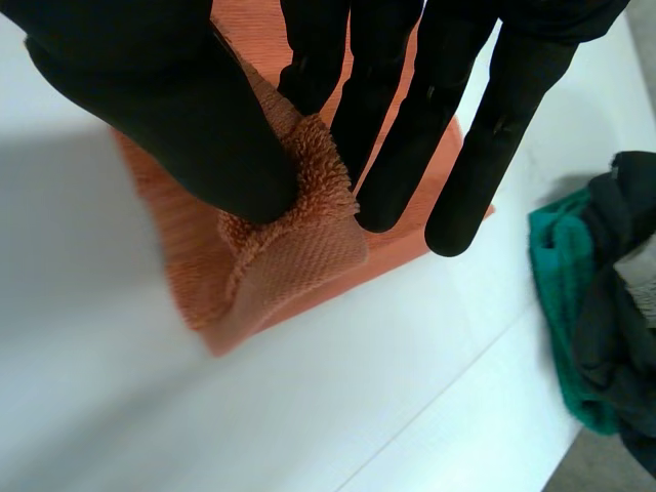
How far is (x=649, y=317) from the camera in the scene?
25.9cm

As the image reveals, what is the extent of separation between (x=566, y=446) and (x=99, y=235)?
389 mm

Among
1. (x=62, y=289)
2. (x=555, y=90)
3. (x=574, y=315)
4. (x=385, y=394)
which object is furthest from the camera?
(x=555, y=90)

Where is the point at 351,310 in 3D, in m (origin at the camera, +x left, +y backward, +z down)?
(-0.015, -0.230, 0.038)

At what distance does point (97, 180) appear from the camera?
0.548ft

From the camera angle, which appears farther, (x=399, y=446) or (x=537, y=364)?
(x=537, y=364)

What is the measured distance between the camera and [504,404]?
30.0cm

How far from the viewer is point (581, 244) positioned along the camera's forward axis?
0.999 ft

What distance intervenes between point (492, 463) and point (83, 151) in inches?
12.46

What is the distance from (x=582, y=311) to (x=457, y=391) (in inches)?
4.49

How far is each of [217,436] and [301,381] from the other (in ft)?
0.16

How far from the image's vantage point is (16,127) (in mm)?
154

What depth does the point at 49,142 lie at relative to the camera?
0.521ft

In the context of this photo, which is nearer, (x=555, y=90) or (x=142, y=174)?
(x=142, y=174)

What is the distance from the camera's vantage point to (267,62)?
0.22 m

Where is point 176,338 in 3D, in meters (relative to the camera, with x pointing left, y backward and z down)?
(0.065, -0.176, 0.042)

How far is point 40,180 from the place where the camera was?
15.6 cm

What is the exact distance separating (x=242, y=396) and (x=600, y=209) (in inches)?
11.25

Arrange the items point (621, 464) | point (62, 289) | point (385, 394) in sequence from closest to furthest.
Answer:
point (62, 289) → point (385, 394) → point (621, 464)

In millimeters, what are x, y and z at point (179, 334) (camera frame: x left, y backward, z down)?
(64, -177, 41)

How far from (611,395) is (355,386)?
0.20 meters

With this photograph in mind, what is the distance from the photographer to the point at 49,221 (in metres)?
0.16

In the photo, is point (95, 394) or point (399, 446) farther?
point (399, 446)
